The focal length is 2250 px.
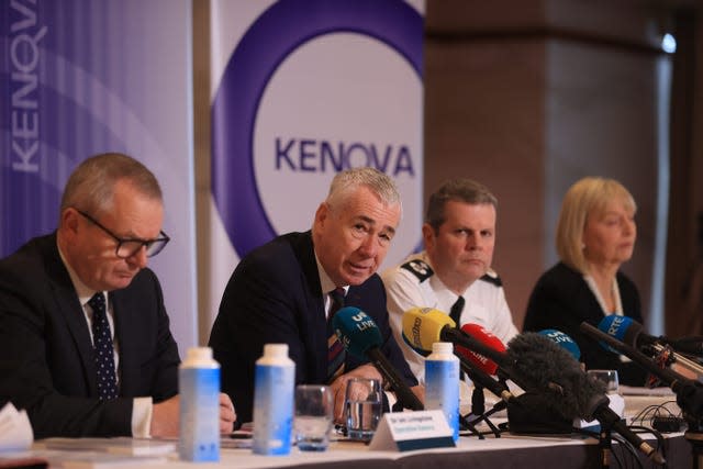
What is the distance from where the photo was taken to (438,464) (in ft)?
16.1

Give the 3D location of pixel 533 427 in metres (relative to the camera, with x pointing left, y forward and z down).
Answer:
(-0.47, 5.83, 0.50)

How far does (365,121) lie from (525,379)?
17.6 ft

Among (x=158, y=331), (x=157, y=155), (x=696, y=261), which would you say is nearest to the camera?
(x=158, y=331)

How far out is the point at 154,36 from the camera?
945 centimetres

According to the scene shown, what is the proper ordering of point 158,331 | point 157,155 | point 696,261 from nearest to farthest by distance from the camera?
point 158,331
point 157,155
point 696,261

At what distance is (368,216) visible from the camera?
6.48 metres

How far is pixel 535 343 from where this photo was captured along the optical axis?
5.44 meters

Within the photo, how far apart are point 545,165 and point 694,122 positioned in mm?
1507

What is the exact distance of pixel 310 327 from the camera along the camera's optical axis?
21.2ft

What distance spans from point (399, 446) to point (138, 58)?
4.73 metres

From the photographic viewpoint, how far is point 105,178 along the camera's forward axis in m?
5.33

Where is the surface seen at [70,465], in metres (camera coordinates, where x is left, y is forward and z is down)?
(0.52, 4.18, 0.43)

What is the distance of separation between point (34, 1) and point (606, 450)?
13.2ft

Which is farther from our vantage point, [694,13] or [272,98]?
[694,13]

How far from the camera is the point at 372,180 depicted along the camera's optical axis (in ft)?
21.5

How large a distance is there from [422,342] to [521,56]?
1050 centimetres

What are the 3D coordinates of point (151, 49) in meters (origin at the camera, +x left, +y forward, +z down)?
(0.84, 9.43, -0.77)

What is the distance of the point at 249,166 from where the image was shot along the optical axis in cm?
994

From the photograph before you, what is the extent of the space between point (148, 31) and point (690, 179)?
824 cm

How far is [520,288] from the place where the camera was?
641 inches

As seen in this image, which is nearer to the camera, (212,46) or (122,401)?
(122,401)

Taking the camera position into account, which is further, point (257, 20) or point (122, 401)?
point (257, 20)
